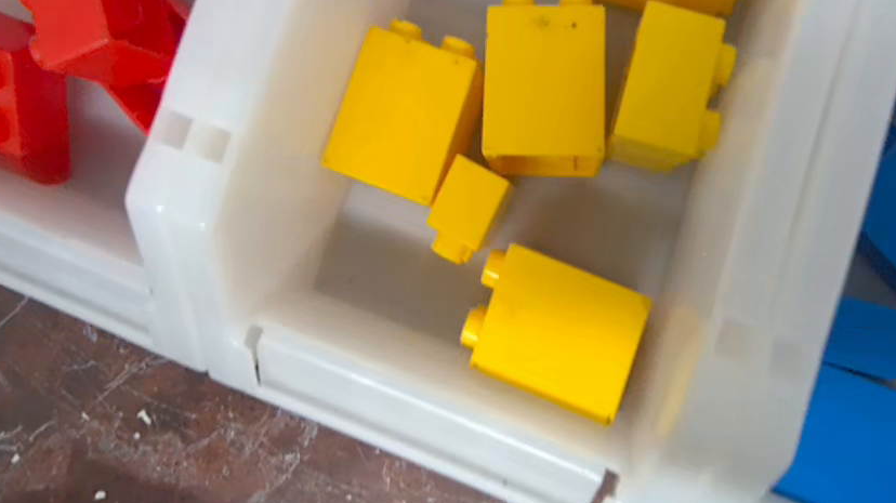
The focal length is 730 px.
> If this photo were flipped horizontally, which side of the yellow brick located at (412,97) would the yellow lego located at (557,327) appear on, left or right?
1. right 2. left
2
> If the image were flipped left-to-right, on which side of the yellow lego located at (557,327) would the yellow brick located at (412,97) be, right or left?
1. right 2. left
1
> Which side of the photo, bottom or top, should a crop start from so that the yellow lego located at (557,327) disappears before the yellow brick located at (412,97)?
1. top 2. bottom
2
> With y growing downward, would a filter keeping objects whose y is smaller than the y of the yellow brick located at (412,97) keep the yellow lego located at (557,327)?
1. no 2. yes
1
